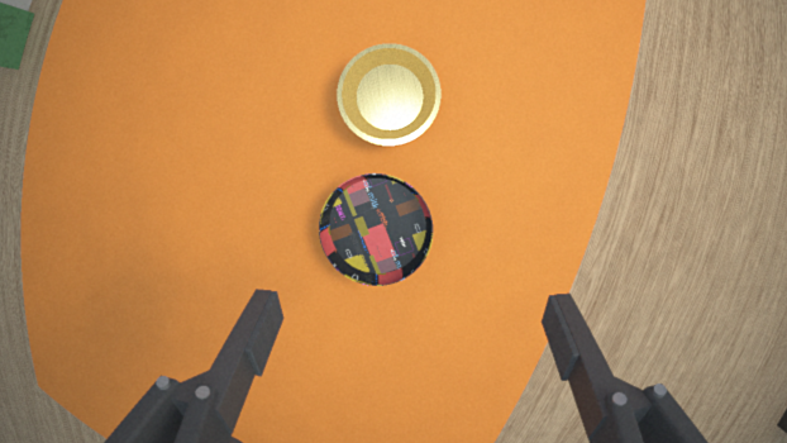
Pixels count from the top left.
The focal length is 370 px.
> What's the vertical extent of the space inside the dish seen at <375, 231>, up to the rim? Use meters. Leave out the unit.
0.023
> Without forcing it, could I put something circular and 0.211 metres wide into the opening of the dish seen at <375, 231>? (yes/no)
No
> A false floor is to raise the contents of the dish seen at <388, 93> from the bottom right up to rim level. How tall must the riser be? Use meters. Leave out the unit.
0.022
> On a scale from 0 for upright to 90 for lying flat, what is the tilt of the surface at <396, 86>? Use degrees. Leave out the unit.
90
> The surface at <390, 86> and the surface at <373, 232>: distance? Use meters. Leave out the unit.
0.159
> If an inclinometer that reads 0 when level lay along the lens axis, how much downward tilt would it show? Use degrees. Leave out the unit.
79
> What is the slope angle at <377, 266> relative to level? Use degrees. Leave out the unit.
2
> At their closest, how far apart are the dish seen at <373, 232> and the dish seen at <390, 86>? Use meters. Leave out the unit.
0.029
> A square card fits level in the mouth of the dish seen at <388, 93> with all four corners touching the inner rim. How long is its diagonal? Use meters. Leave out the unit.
0.096
